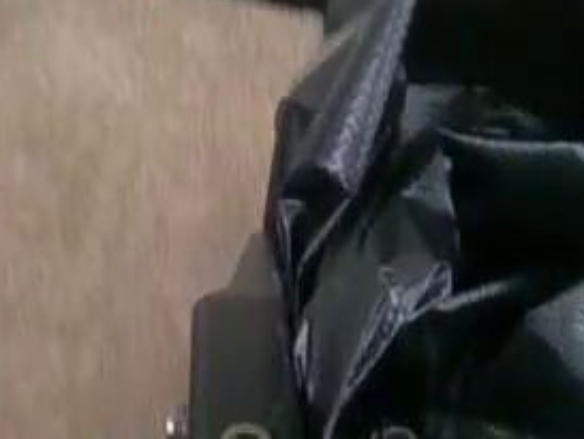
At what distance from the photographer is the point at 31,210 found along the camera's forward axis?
41.4cm

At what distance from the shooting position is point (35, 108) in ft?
1.47

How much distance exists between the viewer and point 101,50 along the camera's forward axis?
49.2 cm

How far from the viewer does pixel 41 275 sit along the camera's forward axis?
0.40m

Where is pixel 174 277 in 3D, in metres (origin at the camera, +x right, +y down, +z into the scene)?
(-0.075, 0.028, 0.439)

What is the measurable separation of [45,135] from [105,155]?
4.0cm

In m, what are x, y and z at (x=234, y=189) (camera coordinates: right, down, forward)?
(-0.041, -0.015, 0.491)

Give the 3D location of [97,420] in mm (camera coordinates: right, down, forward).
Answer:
(-109, 85, 376)

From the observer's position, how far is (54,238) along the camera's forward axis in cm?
41.3

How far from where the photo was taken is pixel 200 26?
544 mm

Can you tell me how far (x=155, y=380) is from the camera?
1.319ft

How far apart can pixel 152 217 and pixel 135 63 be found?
0.10 meters

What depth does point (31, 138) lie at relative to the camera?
436 millimetres

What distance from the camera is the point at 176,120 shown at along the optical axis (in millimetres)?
494
